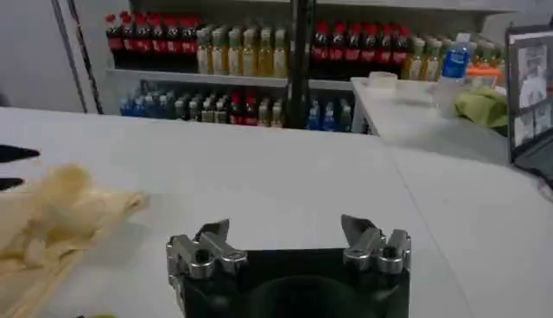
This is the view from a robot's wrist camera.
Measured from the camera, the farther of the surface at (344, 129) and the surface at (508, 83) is the surface at (344, 129).
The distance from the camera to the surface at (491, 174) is 52 cm.
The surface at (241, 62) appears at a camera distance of 134 cm.
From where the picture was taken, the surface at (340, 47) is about 128 cm away.
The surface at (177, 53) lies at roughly 134 cm from the camera.
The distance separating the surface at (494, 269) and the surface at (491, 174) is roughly 25 cm.
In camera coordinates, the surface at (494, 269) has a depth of 33 cm.
